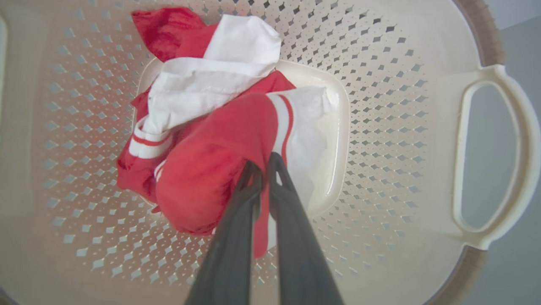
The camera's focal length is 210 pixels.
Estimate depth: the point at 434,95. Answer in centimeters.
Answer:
16.9 centimeters
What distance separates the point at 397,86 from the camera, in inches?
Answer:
7.9 inches
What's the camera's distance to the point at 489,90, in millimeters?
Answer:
136 millimeters
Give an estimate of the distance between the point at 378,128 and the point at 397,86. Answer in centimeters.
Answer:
4.8 centimeters
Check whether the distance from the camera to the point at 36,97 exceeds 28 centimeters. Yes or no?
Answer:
No
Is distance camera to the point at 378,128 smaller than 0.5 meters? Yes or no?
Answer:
Yes
